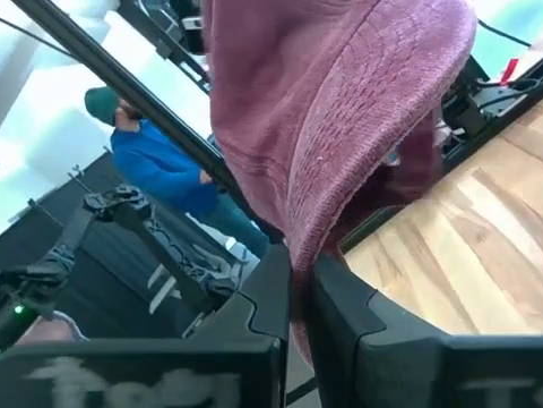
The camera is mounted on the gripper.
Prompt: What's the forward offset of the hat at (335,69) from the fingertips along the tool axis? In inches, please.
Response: 0.7 inches

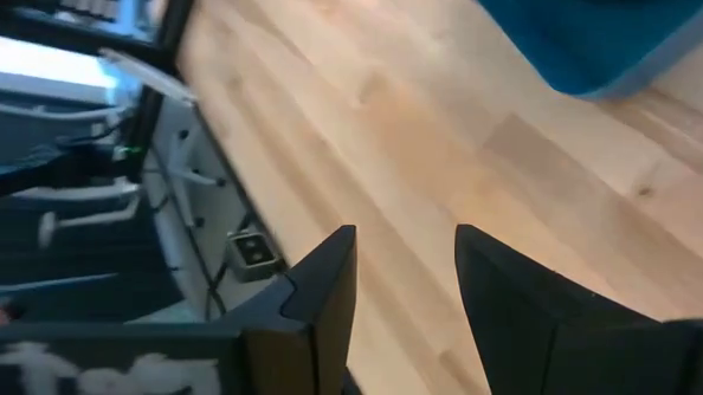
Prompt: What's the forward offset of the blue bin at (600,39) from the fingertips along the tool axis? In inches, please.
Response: 5.7 inches

